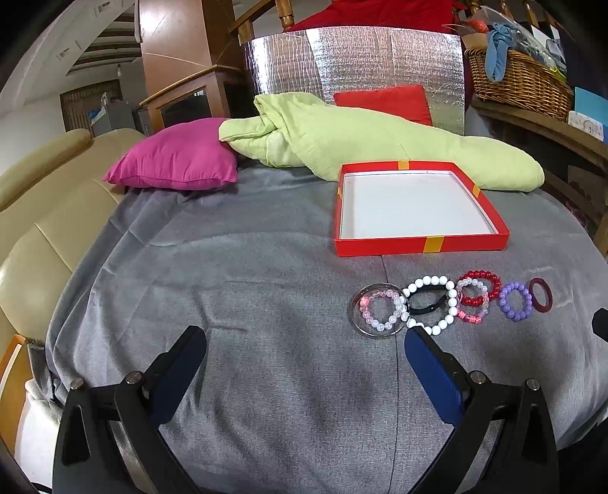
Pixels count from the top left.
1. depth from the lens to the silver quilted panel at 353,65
74 centimeters
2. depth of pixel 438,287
22 centimeters
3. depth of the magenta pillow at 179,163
50 centimeters
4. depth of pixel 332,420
16 centimeters
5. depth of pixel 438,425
13 centimeters
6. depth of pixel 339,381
18 centimeters
